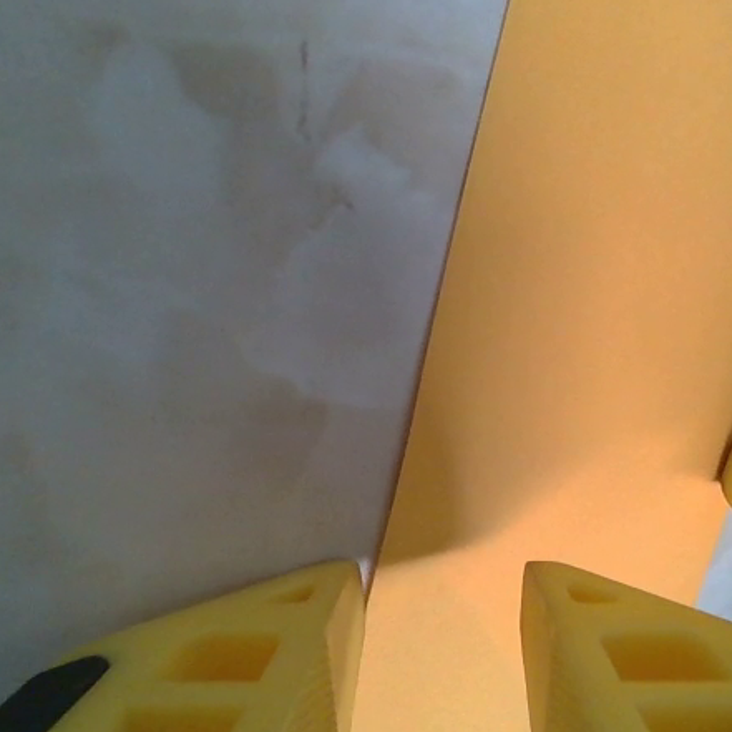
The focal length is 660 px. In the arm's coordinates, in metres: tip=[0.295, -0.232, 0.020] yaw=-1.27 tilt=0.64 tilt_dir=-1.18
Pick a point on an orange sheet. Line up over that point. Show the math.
Orange sheet: pixel (691, 112)
Spot straight below the gripper: (414, 566)
Error right in the image ≈ 0.051 m
Error up in the image ≈ 0.064 m
Image right, in the arm's axes = (cos(yaw), sin(yaw)) = (cos(-1.27), sin(-1.27)) = (0.296, -0.955)
Image up, in the arm's axes = (-sin(yaw), cos(yaw)) = (0.955, 0.296)
Move = error right × image right + error up × image up = 0.051 × (0.296, -0.955) + 0.064 × (0.955, 0.296) = (0.076, -0.030) m
Goal = tip + move = (0.295, -0.232) + (0.076, -0.030) = (0.371, -0.262) m
Length of the move = √(0.076² + (-0.030)²) = 0.082 m
Lined up already (within 0.02 m)? 0.082 ≥ 0.02, so no
